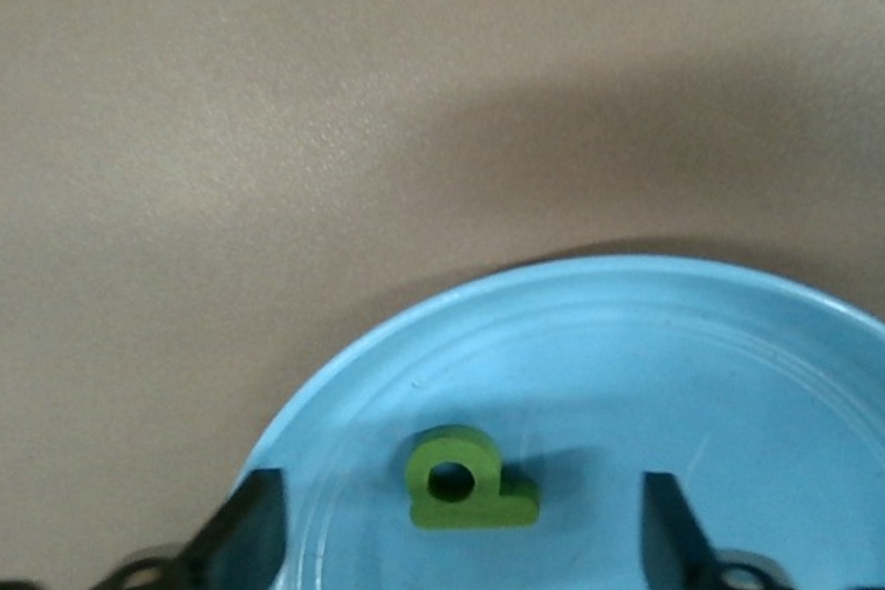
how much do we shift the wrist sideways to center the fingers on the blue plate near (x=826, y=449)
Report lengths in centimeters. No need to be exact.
It comes to 9 cm right.

